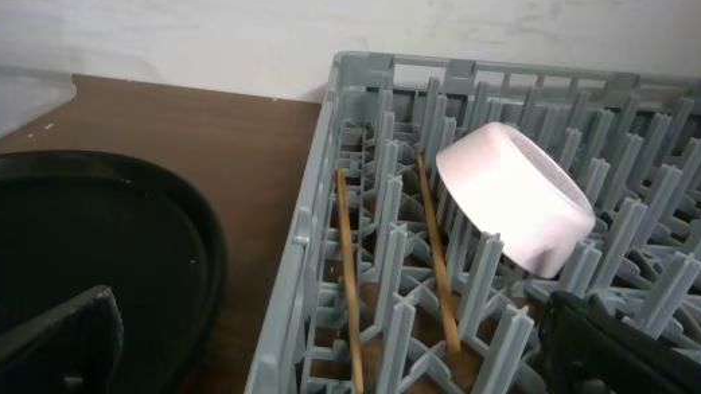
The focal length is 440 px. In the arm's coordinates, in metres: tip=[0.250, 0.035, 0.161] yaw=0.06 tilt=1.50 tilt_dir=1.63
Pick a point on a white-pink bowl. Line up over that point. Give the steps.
White-pink bowl: at (518, 197)
Going straight down, the gripper lands: below the picture
Gap right in the picture ~ 0.126 m
Gap up in the picture ~ 0.164 m
Picture right, in the arm's axes = (cos(yaw), sin(yaw)) = (cos(0.06), sin(0.06)) = (0.998, 0.060)
Picture up, in the arm's axes = (-sin(yaw), cos(yaw)) = (-0.060, 0.998)
Move = gap right * picture right + gap up * picture up = 0.126 * (0.998, 0.060) + 0.164 * (-0.060, 0.998) = (0.116, 0.171) m
Target = tip + move = (0.250, 0.035) + (0.116, 0.171) = (0.366, 0.206) m
Length of the move = sqrt(0.116**2 + 0.171**2) = 0.207 m
Lined up before moving (within 0.02 m)? 0.207 >= 0.02, so no
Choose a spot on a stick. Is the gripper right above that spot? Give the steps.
Stick: at (452, 338)
Going straight down, the gripper lands: below the picture
Gap right in the picture ~ 0.087 m
Gap up in the picture ~ 0.120 m
Picture right, in the arm's axes = (cos(yaw), sin(yaw)) = (cos(0.06), sin(0.06)) = (0.998, 0.060)
Picture up, in the arm's axes = (-sin(yaw), cos(yaw)) = (-0.060, 0.998)
Move = gap right * picture right + gap up * picture up = 0.087 * (0.998, 0.060) + 0.120 * (-0.060, 0.998) = (0.080, 0.125) m
Target = tip + move = (0.250, 0.035) + (0.080, 0.125) = (0.330, 0.160) m
Length of the move = sqrt(0.080**2 + 0.125**2) = 0.148 m
Lined up (within 0.02 m)? 0.148 >= 0.02, so no
